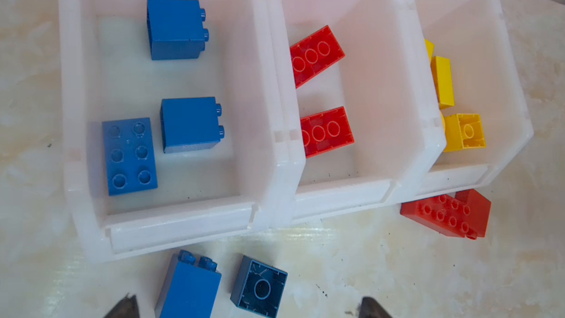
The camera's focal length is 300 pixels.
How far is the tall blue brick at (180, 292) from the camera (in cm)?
19.4
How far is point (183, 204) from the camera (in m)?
0.216
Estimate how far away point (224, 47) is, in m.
0.256
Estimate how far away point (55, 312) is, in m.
0.196
